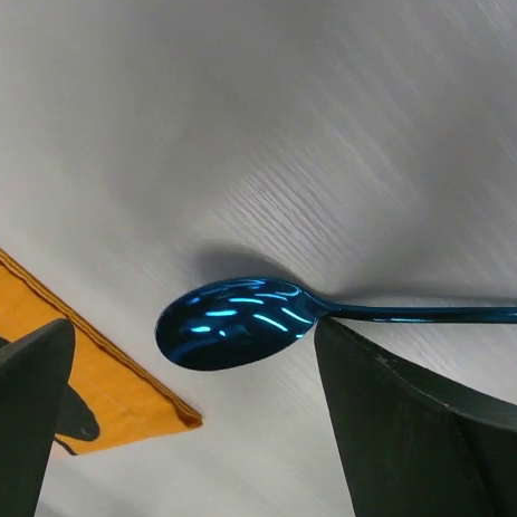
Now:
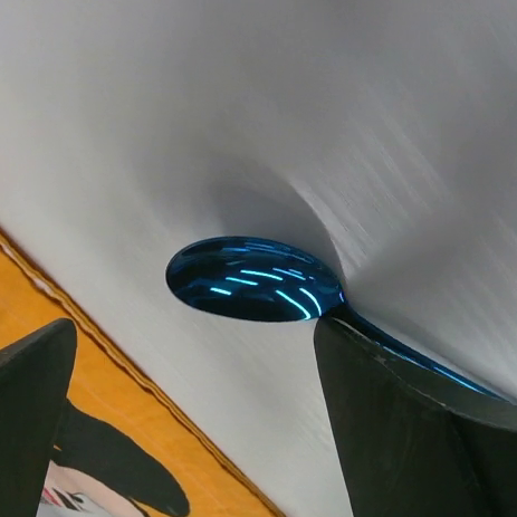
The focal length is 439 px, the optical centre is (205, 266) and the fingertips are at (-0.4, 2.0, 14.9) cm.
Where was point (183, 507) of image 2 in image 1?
[93, 425]
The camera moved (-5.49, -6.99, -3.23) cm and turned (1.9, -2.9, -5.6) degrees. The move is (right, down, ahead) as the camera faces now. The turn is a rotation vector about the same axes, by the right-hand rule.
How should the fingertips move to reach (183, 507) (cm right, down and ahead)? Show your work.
Same point in image 1: (93, 425)
Lens distortion: small
Corrected for the turn = (93, 425) rotated by (-1.9, 2.9, 5.6) degrees = (100, 429)
Disparity in x = 100 − 183 = -83 px
Pixels from centre = 100 − 205 = -105 px
Depth = (focal length × move right − pixels from centre × move ahead) / disparity = (439 × (-5.49) − (-105) × (-3.23)) / (-83) = (-2410.11 − 339.15) / (-83) = -2749.26 / (-83) = 33.1 cm
Right of the camera ≈ -1.7 cm
Down from the camera ≈ 18.4 cm
Offset = (right, down, depth) − fingertips = (-1.7, 18.4, 33.1) − (-0.4, 2.0, 14.9) = (-1.3, 16.4, 18.2) cm
Would closing now pinch that exact spot? no
